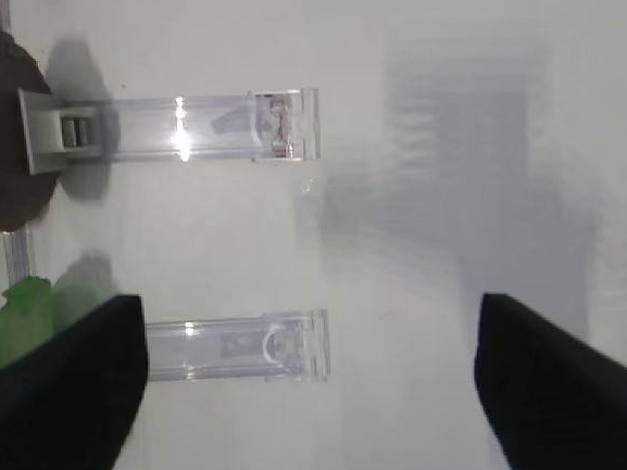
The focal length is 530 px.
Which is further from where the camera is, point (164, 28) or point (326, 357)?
point (326, 357)

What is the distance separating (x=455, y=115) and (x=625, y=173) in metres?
0.098

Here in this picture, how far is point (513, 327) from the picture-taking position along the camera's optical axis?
10.3cm

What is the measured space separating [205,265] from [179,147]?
0.068 metres

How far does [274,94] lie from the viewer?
28.5 cm

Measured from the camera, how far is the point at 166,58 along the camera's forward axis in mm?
283

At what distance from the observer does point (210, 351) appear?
31.0 cm

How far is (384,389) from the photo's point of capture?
313 millimetres

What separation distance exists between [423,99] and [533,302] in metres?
0.131

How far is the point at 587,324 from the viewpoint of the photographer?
0.307 m

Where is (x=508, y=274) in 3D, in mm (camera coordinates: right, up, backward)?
(110, -22, -302)

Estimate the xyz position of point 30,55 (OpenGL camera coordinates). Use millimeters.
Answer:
(-137, 87, -257)

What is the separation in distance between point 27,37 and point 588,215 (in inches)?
12.55

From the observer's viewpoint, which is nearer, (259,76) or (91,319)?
(91,319)

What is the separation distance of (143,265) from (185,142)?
0.074 m

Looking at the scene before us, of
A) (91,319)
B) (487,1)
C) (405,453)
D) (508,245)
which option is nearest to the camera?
(91,319)

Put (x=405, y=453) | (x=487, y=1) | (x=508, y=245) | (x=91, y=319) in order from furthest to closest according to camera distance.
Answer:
(x=405, y=453), (x=508, y=245), (x=487, y=1), (x=91, y=319)

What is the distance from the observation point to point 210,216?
0.975ft

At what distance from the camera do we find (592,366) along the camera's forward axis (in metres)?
0.087

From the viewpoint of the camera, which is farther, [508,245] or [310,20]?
[508,245]

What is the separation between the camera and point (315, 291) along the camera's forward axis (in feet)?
0.997

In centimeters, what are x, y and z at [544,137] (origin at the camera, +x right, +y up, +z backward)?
(12.6, 5.3, -28.9)

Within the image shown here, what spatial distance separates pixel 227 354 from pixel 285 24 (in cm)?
18.7
